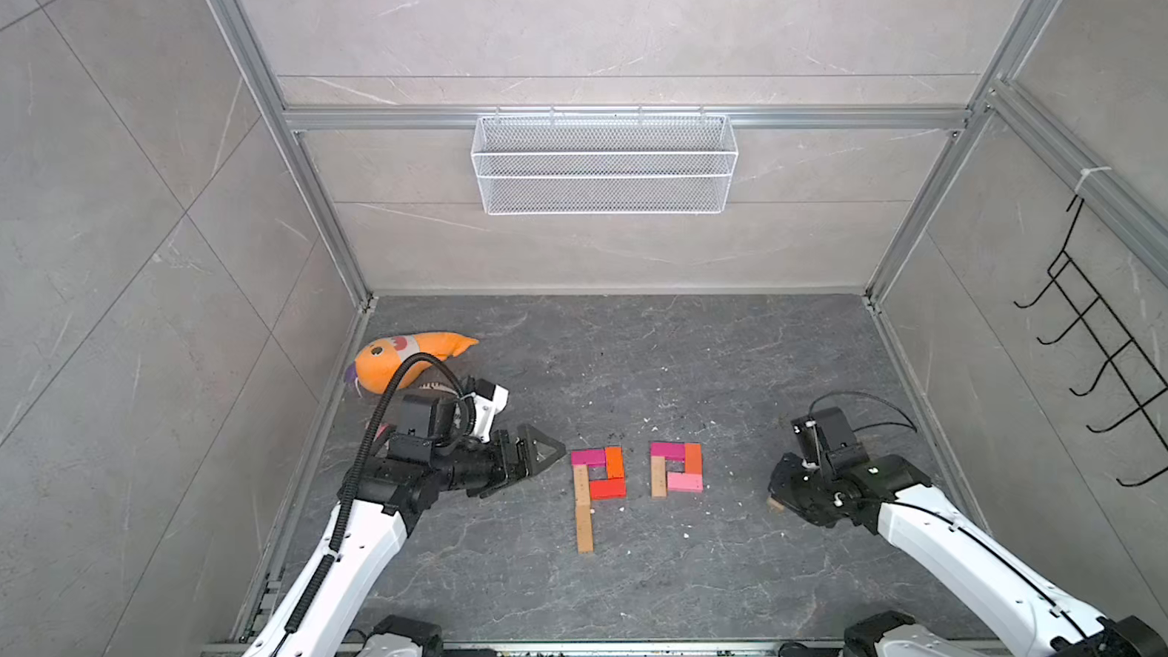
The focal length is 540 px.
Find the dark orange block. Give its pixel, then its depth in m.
(693, 455), 0.965 m
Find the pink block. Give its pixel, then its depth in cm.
(677, 482), 92.8 cm
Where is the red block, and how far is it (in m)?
(612, 486), 0.934 m
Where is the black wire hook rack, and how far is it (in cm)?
(1089, 307), 73.7 cm
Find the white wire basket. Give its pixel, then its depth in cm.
(573, 175), 95.2 cm
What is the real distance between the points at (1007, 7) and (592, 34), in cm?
63.3
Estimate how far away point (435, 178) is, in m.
1.04
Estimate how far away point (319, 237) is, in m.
1.10
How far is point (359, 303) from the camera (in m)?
1.26
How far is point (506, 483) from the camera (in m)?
0.66
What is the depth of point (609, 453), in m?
0.97
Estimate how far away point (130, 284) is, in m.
0.65
